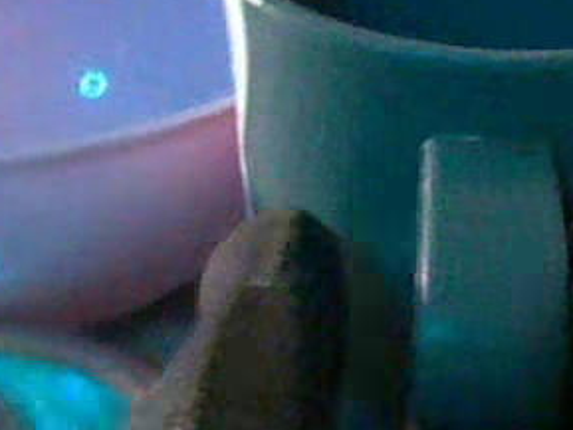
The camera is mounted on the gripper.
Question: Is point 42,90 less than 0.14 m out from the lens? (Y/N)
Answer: N

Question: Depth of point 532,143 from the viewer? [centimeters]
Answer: roughly 8.6 cm

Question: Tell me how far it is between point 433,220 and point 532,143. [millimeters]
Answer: roughly 17 mm

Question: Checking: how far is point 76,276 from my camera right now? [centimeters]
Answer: roughly 15.9 cm

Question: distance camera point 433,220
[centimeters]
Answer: roughly 7.8 cm

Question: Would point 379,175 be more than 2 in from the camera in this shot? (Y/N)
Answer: Y

